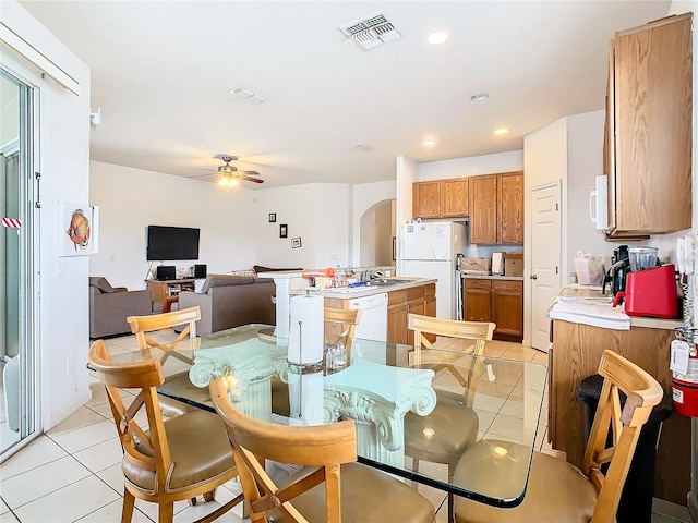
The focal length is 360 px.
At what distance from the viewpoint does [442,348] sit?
461cm

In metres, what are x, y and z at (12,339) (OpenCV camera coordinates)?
(-2.35, 0.54, 2.54)

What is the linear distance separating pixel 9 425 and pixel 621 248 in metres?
4.52

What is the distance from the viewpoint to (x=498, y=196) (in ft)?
18.0

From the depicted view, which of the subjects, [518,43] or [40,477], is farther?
[518,43]

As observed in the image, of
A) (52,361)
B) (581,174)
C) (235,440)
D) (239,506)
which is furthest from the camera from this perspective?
(581,174)

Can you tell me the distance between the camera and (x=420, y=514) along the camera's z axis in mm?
1059

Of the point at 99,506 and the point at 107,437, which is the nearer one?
the point at 99,506

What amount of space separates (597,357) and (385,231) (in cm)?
831

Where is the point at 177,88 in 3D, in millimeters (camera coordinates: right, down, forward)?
(-1642, -1653, 3488)

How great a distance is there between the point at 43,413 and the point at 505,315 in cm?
512

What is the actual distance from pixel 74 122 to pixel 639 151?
369 centimetres

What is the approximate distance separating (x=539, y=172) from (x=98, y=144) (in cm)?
608

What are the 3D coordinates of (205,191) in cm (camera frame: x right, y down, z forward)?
(-316, -155, 803)

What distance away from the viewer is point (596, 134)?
160 inches

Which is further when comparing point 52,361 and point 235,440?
point 52,361

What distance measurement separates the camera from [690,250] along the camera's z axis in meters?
1.60

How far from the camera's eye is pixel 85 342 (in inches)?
117

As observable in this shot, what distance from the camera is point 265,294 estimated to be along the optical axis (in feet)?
17.7

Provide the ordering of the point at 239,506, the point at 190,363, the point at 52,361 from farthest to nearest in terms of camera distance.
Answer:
the point at 52,361, the point at 190,363, the point at 239,506

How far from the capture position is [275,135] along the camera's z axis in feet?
16.2

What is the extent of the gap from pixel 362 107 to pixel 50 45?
263cm

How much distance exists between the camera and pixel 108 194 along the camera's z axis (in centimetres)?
643
